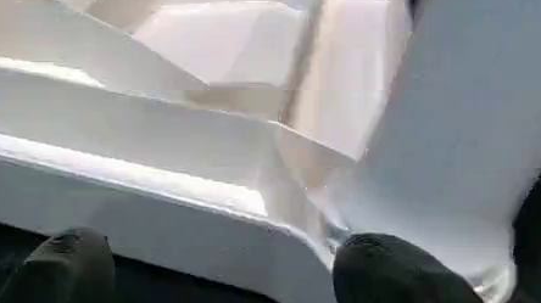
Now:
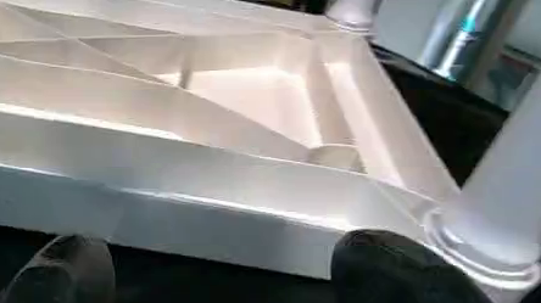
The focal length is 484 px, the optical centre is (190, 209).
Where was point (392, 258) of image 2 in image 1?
on the gripper
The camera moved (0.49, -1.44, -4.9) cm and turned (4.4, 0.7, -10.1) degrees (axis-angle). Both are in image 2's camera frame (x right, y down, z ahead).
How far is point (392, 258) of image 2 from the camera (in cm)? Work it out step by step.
Match in image 1: it moves with the camera, so can't triangulate
Depth by eye ≈ 8.3 cm
